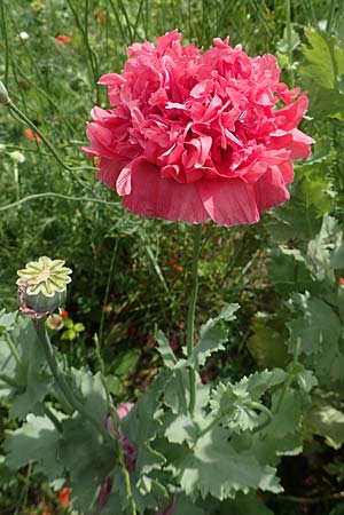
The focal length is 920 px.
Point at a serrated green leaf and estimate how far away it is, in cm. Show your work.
Pixel: (220, 469)
Edges: (173, 461), (278, 480)
Apparent size = √((278 - 173)² + (480 - 461)²) = 107 px
Actual size ≈ 6.0 cm
Distance from the camera = focal length × actual size / apparent size = 920 × 6.0 / 107 = 51.6 cm
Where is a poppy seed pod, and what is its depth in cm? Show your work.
Pixel: (43, 285)
Edges: (26, 313), (57, 260)
Apparent size = √((57 - 26)² + (313 - 260)²) = 61 px
Actual size ≈ 2.7 cm
Distance from the camera = focal length × actual size / apparent size = 920 × 2.7 / 61 = 40.7 cm
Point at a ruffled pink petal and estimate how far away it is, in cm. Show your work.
Pixel: (163, 196)
Edges: (131, 182), (208, 215)
Apparent size = √((208 - 131)² + (215 - 182)²) = 84 px
Actual size ≈ 3.6 cm
Distance from the camera = focal length × actual size / apparent size = 920 × 3.6 / 84 = 39.4 cm
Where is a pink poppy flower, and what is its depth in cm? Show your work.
Pixel: (198, 132)
Edges: (91, 123), (311, 143)
Apparent size = √((311 - 91)² + (143 - 123)²) = 221 px
Actual size ≈ 9.7 cm
Distance from the camera = focal length × actual size / apparent size = 920 × 9.7 / 221 = 40.4 cm
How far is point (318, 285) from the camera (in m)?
0.61
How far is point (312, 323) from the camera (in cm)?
57.4
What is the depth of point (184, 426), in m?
0.53
